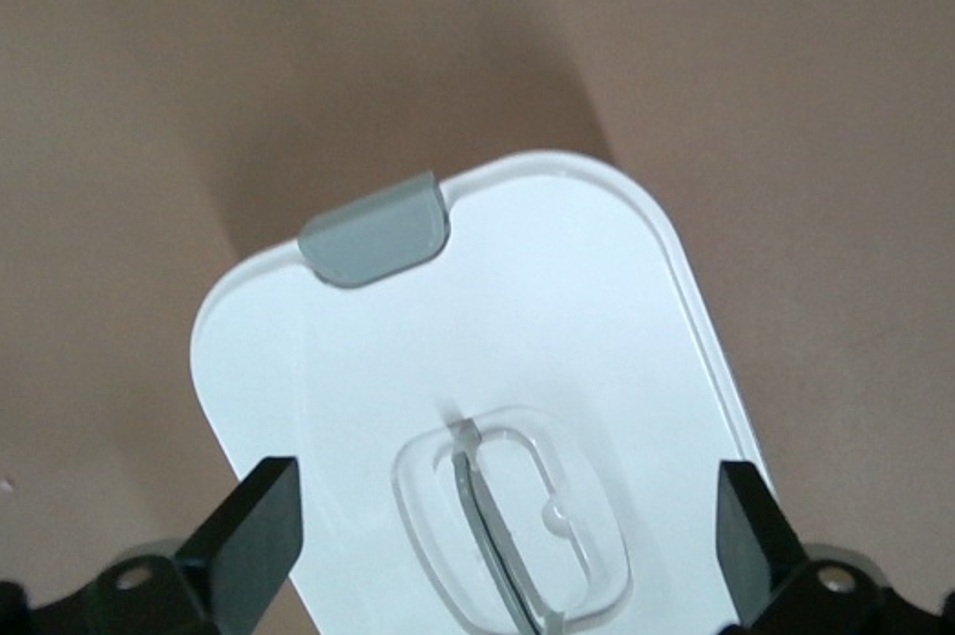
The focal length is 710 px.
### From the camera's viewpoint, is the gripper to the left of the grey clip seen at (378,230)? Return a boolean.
false

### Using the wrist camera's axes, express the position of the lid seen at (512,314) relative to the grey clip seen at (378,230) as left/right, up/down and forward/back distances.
0.054 meters to the right, 0.036 meters down and 0.012 meters forward

